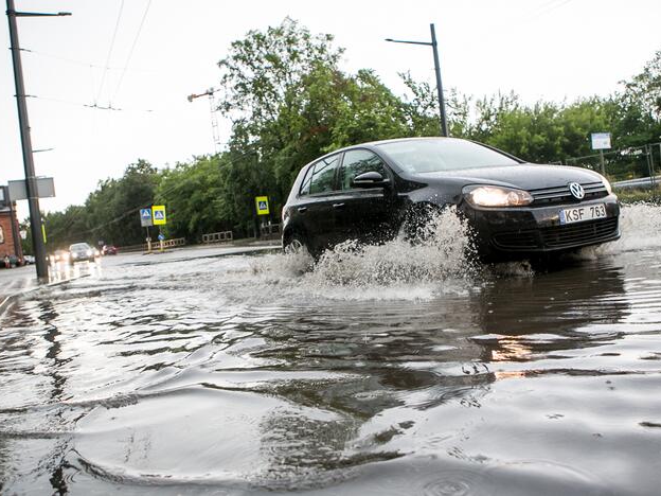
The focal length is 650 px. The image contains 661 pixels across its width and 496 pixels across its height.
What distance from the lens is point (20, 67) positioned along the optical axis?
16024mm

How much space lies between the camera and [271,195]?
5526cm

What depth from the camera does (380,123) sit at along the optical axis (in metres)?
28.8

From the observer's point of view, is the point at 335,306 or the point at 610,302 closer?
the point at 610,302

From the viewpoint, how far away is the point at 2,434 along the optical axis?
101 inches

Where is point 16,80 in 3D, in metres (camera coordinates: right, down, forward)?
(-7.78, -4.16, 16.01)

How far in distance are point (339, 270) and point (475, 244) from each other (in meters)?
1.77

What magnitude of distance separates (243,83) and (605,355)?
1818 inches

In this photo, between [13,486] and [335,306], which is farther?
[335,306]

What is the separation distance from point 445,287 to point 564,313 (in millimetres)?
1755

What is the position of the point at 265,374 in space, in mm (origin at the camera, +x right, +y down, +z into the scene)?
(-312, 606, 3102)

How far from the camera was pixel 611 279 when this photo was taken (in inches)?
199

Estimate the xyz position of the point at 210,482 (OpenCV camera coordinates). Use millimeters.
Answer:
(-331, 645, 1781)

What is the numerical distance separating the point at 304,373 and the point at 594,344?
4.32 ft

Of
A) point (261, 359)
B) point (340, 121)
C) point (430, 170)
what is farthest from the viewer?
point (340, 121)

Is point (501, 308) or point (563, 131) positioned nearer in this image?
point (501, 308)

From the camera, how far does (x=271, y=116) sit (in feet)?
152

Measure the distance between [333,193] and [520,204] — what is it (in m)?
2.45

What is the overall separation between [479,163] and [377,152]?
1078mm

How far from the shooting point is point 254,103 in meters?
46.9

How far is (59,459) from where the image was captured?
2.15 metres

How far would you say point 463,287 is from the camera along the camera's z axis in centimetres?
547

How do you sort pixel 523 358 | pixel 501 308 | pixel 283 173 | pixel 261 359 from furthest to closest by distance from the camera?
pixel 283 173, pixel 501 308, pixel 261 359, pixel 523 358
